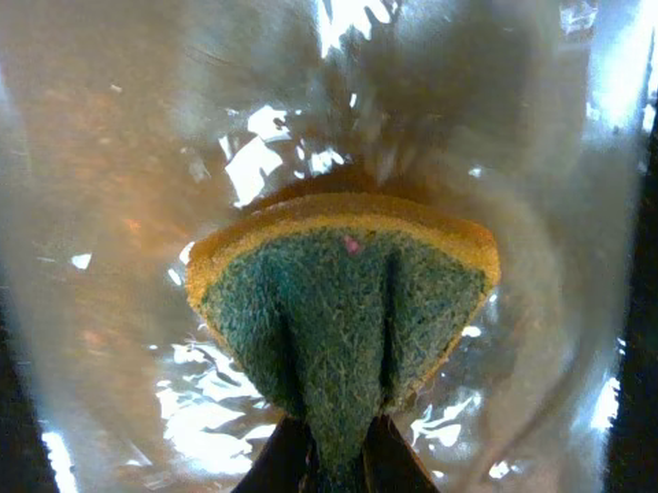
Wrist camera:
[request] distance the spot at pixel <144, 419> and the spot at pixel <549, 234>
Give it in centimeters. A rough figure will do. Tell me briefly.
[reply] Close to 12 centimetres.
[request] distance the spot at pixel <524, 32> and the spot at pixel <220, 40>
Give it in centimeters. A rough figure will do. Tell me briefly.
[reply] Close to 7 centimetres.
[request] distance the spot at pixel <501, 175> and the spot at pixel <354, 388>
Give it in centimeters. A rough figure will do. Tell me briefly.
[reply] Close to 7 centimetres.
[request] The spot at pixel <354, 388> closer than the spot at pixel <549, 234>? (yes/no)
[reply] Yes.
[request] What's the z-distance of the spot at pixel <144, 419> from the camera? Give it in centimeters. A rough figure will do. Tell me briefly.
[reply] Estimated at 13 centimetres.
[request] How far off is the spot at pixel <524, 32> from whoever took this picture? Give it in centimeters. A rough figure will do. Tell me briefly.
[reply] It's 10 centimetres away.
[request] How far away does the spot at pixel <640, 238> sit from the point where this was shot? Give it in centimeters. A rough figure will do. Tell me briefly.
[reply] The camera is 11 centimetres from the spot at pixel <640, 238>.
